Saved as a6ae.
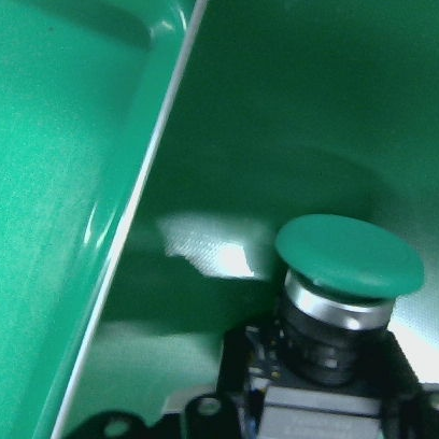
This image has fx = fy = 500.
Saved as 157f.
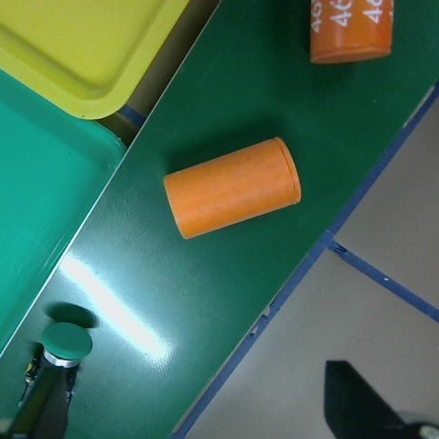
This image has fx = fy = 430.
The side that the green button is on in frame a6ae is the right.
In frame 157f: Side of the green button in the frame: left.
